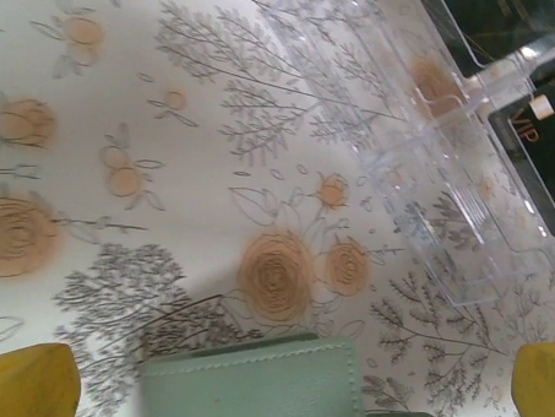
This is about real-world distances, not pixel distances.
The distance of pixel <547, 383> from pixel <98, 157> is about 160 mm.
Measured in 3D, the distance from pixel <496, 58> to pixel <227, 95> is 138 mm.
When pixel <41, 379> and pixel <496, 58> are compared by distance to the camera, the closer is pixel <41, 379>.
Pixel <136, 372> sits 177 mm from the camera.
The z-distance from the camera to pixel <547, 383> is 86 mm.
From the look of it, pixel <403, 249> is 266 mm from the camera.
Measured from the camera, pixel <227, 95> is 219 mm away.
